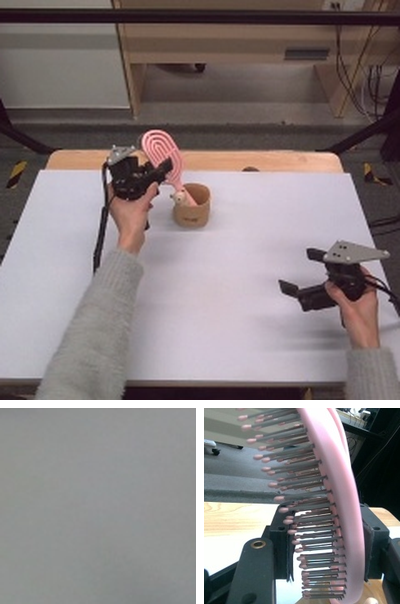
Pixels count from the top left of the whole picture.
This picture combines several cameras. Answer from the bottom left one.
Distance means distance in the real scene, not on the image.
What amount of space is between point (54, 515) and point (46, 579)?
0.039 m

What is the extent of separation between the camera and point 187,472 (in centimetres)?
21.9

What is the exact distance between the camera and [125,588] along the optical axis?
0.577ft

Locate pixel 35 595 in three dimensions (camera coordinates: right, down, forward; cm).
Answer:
(-2.7, 4.0, 17.9)

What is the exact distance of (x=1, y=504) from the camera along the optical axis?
0.221 metres

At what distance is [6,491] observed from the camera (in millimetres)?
227

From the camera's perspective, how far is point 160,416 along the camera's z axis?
257 millimetres

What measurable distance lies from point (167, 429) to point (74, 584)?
119 millimetres

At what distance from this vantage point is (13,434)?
26.2 cm

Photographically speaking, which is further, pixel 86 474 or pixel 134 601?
pixel 86 474

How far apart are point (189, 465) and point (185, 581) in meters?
0.075

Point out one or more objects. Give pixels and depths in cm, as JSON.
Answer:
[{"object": "bare table", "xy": [134, 548], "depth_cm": 18.9}]

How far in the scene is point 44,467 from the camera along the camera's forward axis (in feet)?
0.775

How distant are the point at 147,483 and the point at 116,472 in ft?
0.065

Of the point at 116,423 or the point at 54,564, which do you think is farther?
the point at 116,423

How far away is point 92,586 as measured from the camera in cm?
17.8

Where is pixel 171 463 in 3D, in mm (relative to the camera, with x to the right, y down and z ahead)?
(42, -24, 225)

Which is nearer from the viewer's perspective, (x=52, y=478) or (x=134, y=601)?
(x=134, y=601)
